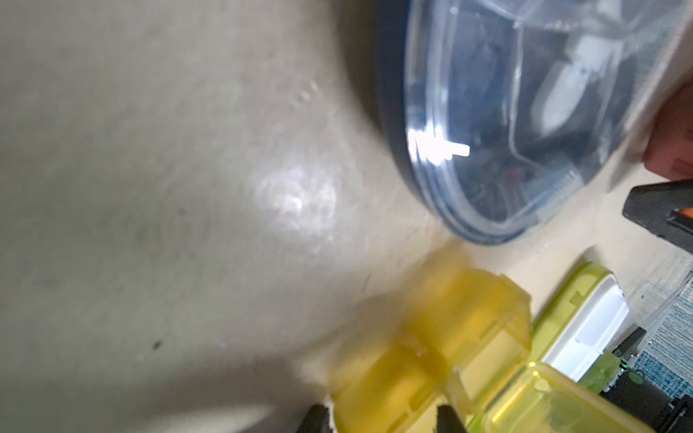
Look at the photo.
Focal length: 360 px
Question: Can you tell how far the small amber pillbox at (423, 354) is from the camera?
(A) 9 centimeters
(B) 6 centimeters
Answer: A

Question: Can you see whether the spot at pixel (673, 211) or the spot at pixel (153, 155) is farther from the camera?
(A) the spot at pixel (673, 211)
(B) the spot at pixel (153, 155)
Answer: A

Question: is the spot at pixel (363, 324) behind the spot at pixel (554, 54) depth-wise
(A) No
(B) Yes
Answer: B

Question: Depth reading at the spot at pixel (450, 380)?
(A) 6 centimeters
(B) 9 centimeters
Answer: B

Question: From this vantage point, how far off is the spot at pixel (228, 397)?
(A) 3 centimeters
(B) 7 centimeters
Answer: B

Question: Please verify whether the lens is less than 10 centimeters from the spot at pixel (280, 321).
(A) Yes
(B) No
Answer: A

